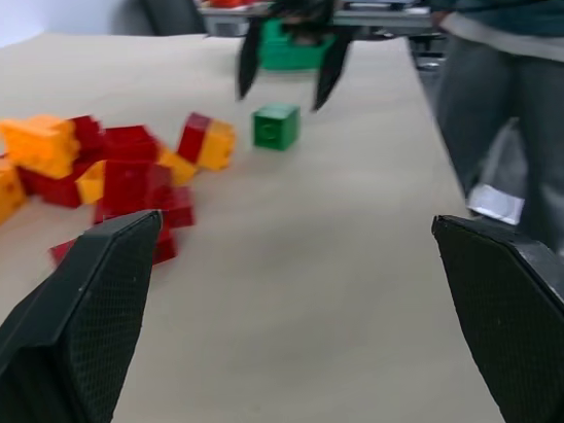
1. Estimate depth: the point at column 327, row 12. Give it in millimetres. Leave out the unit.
340
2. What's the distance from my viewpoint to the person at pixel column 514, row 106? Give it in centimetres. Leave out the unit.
92.0
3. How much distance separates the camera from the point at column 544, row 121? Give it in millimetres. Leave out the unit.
871
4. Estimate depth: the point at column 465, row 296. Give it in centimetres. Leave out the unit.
8.9
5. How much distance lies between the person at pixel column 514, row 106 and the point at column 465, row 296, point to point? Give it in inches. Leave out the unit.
39.2
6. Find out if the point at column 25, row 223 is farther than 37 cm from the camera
No
